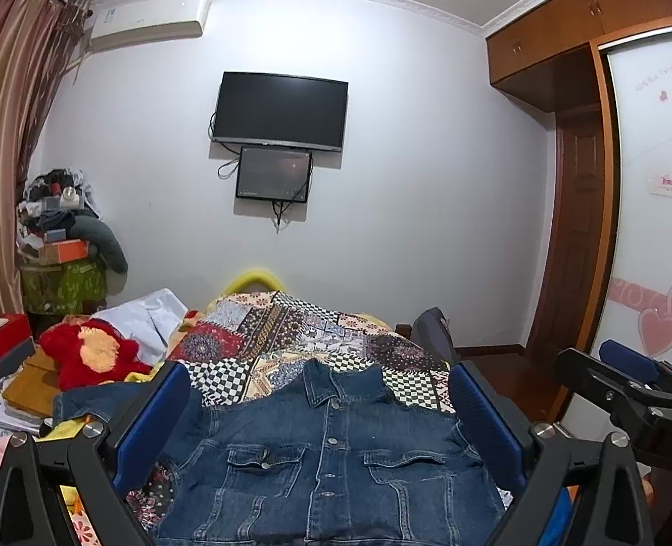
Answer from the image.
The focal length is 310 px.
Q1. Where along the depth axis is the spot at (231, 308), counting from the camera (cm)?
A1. about 99.2 cm

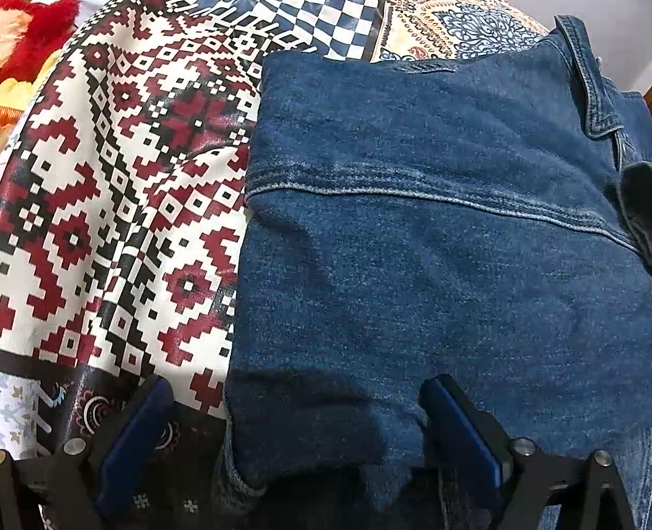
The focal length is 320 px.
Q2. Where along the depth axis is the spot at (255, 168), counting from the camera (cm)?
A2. about 12.9 cm

